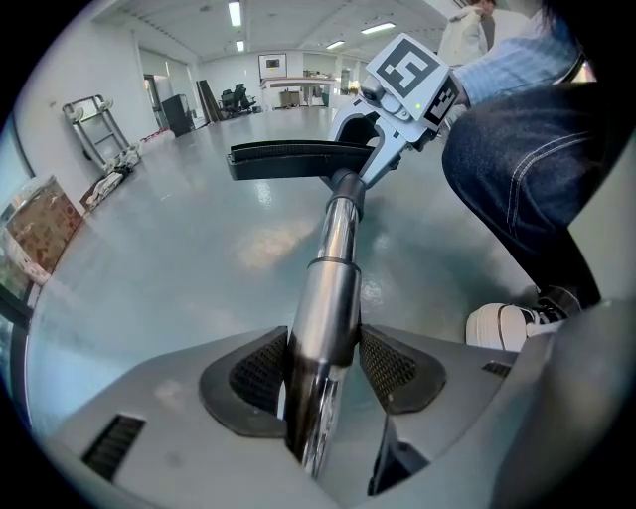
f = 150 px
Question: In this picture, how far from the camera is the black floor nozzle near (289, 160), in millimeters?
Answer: It's roughly 132 millimeters from the lens.

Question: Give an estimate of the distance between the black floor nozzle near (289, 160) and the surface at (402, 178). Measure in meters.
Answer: Close to 0.317 meters.

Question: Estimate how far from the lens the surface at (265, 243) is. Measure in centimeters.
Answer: Looks like 19.4 centimeters.

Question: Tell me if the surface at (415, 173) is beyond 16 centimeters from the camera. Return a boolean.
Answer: True

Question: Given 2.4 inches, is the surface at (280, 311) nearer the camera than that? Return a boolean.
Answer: False

